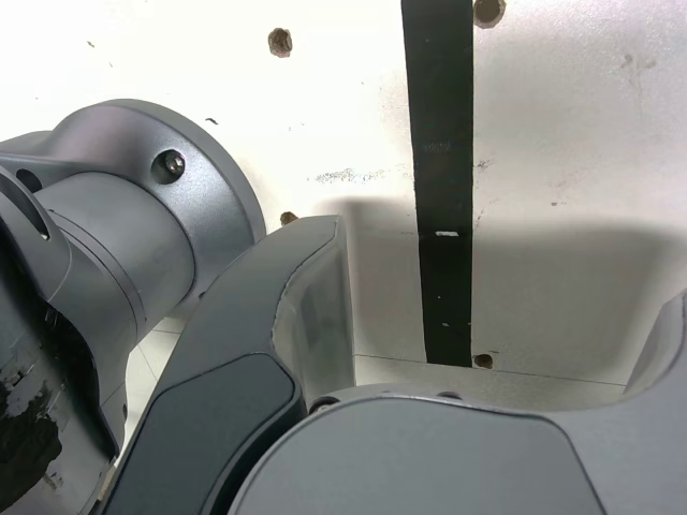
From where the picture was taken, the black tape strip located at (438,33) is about 0.122 m away.
